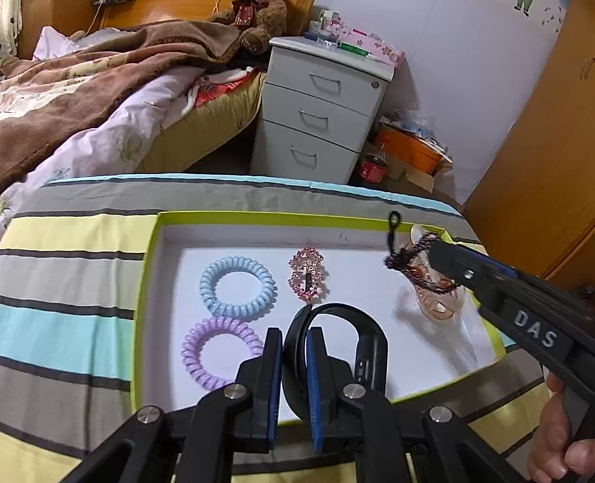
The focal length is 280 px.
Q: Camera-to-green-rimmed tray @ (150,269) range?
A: around 17.2 cm
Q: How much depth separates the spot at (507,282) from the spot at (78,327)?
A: around 6.4 cm
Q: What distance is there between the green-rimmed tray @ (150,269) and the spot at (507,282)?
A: around 19.9 cm
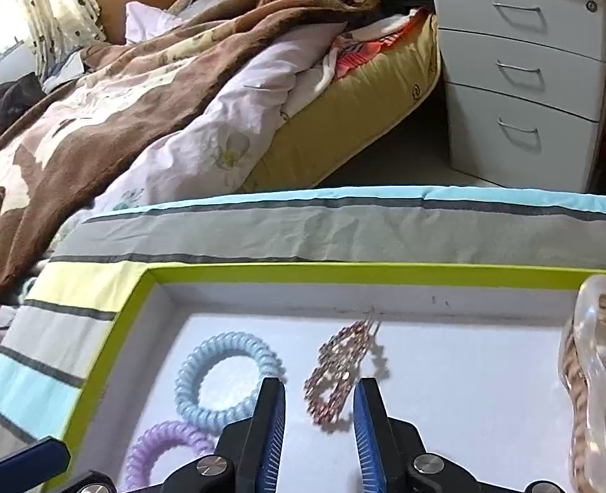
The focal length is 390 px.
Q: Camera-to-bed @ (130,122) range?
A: around 67.9 cm
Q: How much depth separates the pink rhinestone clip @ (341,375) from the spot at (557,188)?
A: around 62.7 cm
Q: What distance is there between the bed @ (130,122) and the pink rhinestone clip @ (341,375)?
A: around 69.4 cm
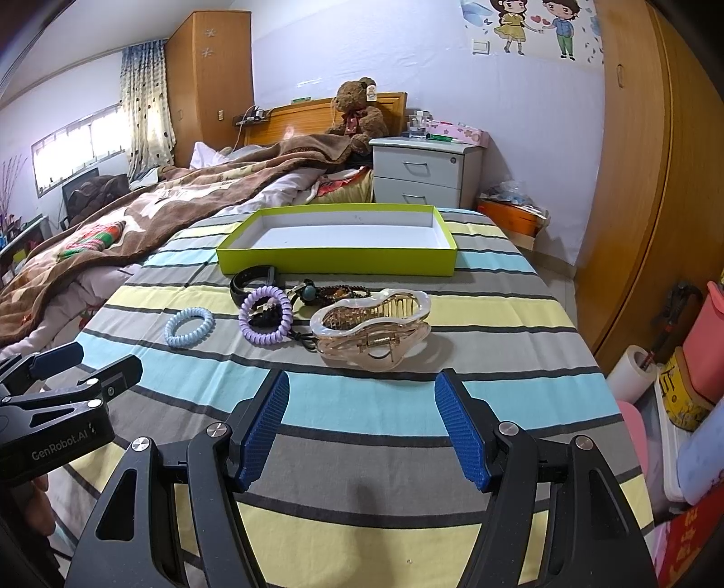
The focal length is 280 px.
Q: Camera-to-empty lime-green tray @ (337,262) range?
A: around 29.6 cm
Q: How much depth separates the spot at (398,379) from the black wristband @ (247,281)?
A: around 10.8 cm
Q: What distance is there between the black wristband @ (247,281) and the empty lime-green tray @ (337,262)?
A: around 10.6 cm
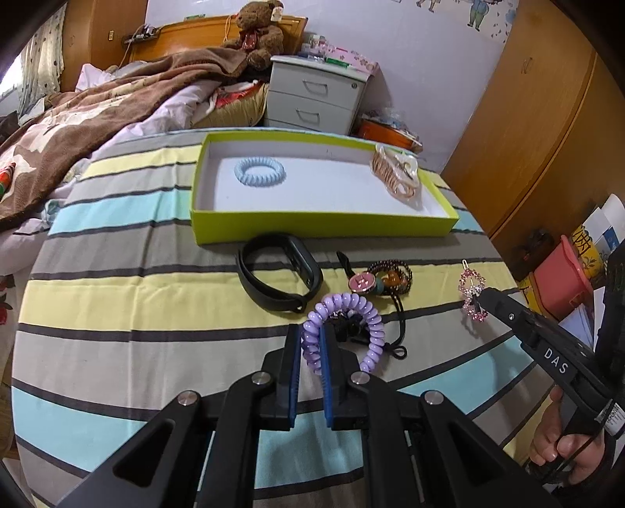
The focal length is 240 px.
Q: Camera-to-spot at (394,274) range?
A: around 19.2 cm
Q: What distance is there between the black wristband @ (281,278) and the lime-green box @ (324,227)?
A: around 5.7 cm
